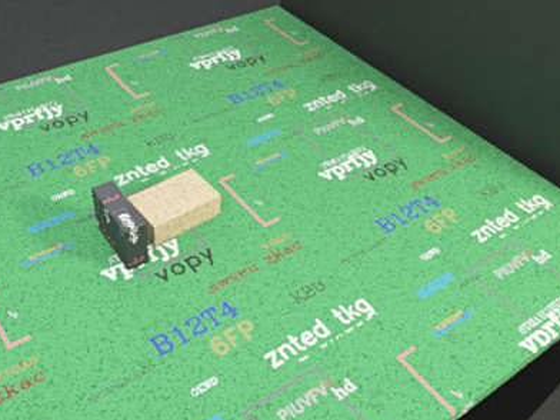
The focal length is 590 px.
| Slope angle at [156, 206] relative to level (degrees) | 0 degrees |
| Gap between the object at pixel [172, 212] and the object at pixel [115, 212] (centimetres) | 1.2 centimeters |
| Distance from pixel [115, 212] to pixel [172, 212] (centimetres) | 6.9 centimeters |
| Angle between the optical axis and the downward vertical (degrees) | 47 degrees |
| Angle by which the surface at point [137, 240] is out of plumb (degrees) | 0 degrees |
